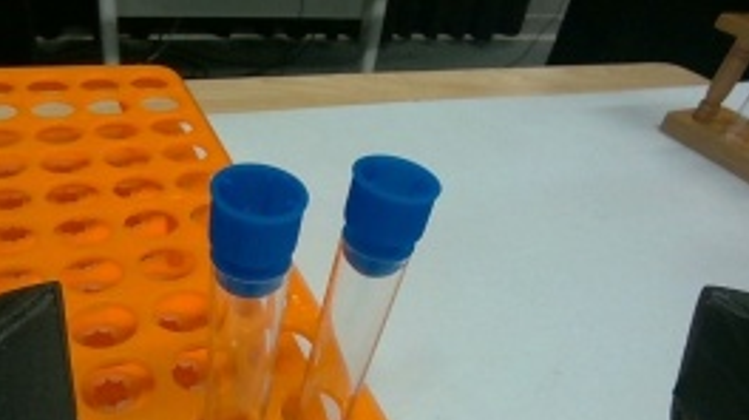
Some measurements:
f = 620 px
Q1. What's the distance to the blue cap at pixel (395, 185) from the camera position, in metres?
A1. ~0.112 metres

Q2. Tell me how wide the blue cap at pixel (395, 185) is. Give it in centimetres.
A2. ~1.4 centimetres

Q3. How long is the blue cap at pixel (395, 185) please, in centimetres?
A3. ~2.3 centimetres

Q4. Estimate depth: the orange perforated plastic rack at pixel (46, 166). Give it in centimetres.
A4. ~23.2 centimetres

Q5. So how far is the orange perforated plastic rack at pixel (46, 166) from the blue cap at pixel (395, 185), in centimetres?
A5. ~17.0 centimetres

